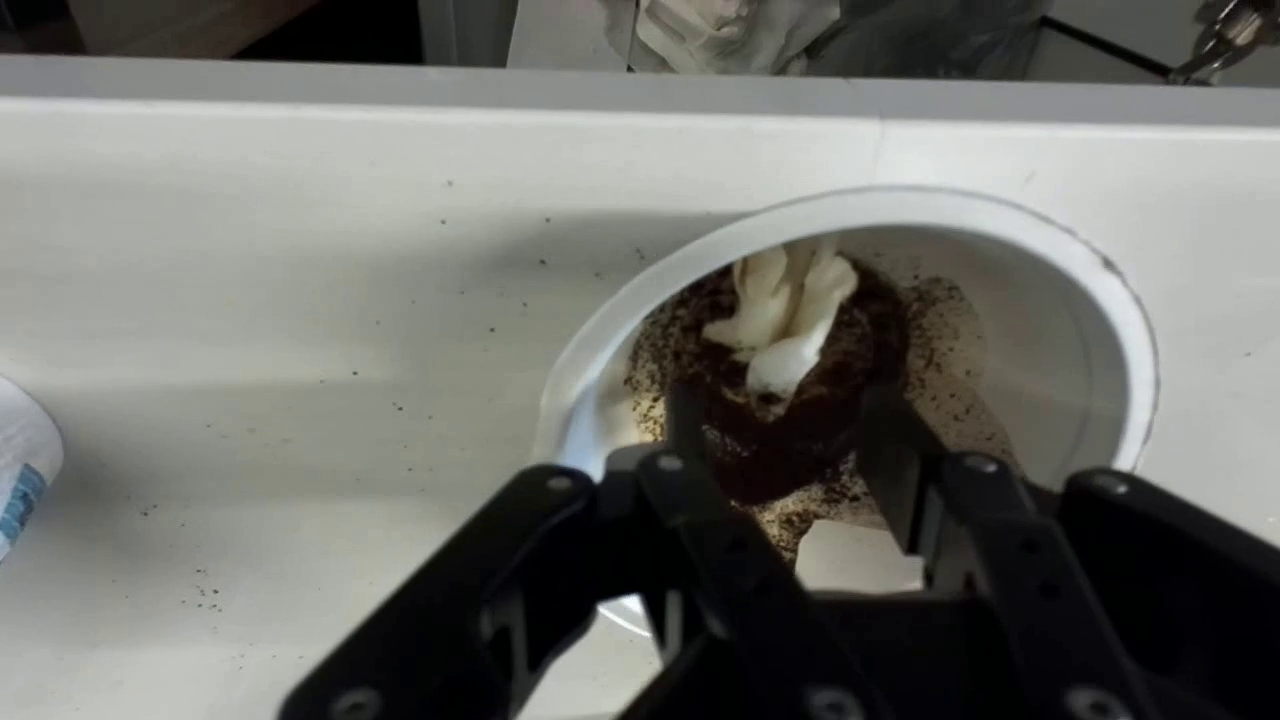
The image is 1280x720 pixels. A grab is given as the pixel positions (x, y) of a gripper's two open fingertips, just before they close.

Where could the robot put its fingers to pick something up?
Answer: [[895, 290], [1130, 140]]

